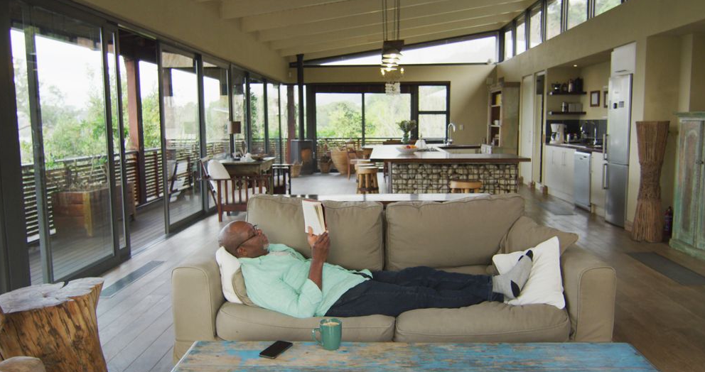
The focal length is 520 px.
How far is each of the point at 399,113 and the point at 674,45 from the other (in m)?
8.18

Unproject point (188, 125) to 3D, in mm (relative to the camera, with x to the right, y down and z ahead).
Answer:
(-2266, -841, 7177)

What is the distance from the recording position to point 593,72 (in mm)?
9044

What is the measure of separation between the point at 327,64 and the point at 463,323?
12.0 metres

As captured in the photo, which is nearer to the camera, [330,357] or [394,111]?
[330,357]

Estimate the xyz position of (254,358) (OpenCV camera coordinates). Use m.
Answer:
(-0.38, 0.67, 2.02)

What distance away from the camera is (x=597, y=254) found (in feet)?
17.8

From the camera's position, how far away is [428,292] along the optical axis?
106 inches

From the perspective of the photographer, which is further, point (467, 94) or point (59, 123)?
point (467, 94)

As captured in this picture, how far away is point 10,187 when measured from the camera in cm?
365

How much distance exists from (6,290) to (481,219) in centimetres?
328

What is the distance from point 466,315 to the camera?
2524mm

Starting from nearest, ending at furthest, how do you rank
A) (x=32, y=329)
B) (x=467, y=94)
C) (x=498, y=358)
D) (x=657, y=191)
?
(x=498, y=358) → (x=32, y=329) → (x=657, y=191) → (x=467, y=94)

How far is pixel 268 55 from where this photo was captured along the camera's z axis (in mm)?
11033

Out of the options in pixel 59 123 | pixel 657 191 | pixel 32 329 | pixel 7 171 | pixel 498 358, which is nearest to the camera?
pixel 498 358

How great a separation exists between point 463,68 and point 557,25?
406 centimetres

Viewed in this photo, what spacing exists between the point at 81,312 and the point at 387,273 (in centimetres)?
164

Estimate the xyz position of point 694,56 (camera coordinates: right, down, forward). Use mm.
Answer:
(3878, -1469, 5811)

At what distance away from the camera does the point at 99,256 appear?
486cm

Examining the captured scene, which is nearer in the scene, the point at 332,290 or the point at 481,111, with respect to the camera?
the point at 332,290

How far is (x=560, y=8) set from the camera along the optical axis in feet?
30.5

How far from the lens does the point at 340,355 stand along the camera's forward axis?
2.02 meters

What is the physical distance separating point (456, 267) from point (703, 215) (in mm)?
3412
